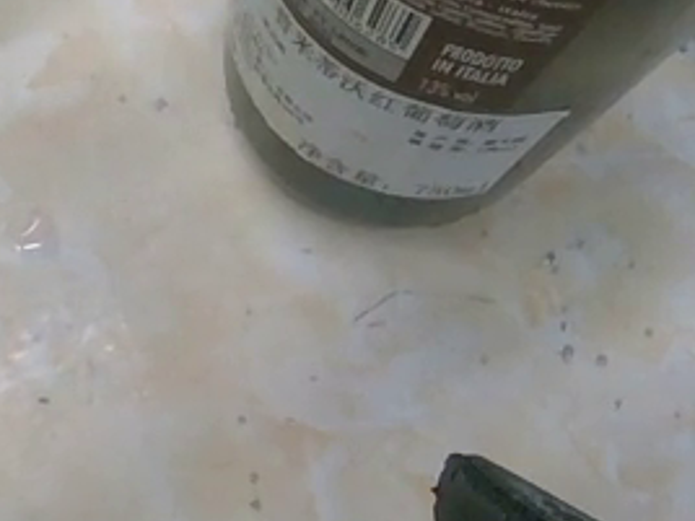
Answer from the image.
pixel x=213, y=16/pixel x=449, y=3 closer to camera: Pixel x=449, y=3.
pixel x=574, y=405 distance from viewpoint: 10.0 inches.
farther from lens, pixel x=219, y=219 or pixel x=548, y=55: Pixel x=219, y=219.
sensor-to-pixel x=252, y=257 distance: 9.8 inches.
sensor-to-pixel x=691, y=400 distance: 10.2 inches.
